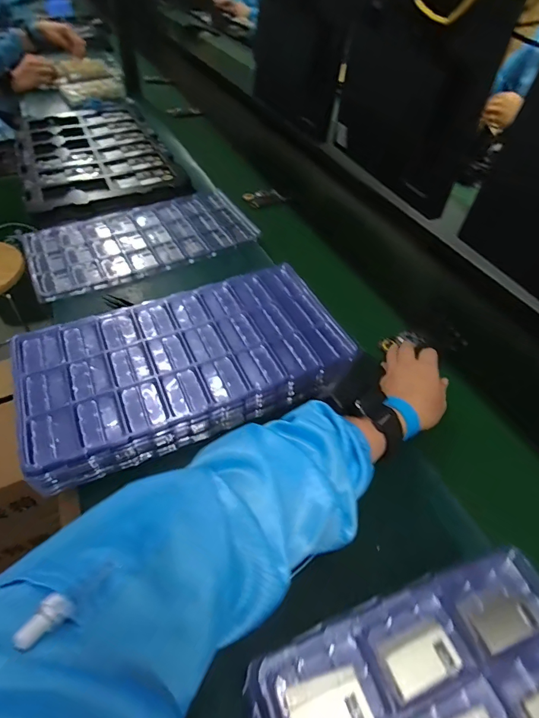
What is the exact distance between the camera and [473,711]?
23.7 centimetres

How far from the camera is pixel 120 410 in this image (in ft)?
1.446

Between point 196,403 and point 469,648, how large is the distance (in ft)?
1.053

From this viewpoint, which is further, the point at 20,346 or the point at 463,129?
the point at 463,129

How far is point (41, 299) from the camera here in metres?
0.618

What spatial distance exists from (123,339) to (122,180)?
0.559 meters

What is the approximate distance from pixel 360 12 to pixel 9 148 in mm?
1051

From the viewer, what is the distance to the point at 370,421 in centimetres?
37.2

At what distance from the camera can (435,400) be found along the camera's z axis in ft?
1.399

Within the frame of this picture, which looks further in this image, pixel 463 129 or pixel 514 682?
pixel 463 129

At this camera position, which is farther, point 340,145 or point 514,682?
point 340,145

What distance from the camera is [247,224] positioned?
0.782 m

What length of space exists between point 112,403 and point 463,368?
52.9cm

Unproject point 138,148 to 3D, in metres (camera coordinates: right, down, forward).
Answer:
(-0.328, -0.525, 1.011)

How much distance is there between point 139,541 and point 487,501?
1.797 ft

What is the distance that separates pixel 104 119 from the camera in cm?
114.5

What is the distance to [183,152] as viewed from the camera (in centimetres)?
100.8

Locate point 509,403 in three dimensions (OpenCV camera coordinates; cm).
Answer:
(36.0, 6.6, 60.9)

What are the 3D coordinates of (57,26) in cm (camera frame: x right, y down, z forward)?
(-79.0, -123.6, 150.9)

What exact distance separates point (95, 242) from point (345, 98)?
2.022ft

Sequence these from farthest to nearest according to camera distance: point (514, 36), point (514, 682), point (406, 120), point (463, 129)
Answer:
1. point (406, 120)
2. point (463, 129)
3. point (514, 36)
4. point (514, 682)

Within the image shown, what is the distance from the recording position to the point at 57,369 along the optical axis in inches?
18.74

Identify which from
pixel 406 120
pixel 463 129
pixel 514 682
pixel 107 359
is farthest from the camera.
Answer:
pixel 406 120
